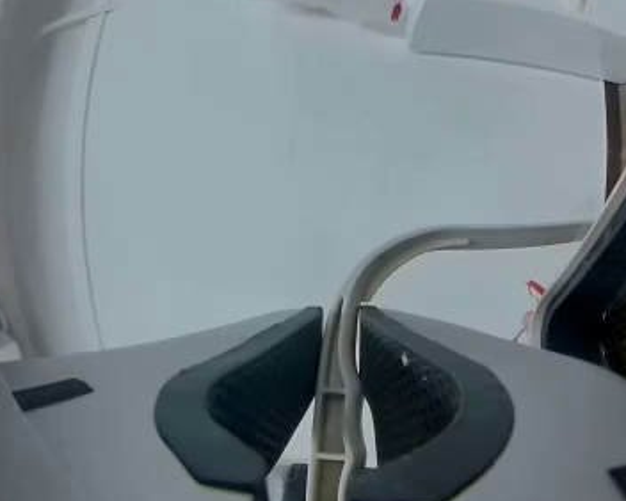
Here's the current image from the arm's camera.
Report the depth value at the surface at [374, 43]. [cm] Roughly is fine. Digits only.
62
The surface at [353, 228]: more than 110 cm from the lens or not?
Nope
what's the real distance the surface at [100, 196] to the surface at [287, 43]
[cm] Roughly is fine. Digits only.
95
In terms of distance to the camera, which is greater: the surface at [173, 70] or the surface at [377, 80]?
surface at [173, 70]
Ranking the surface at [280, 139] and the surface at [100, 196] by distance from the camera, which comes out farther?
surface at [100, 196]
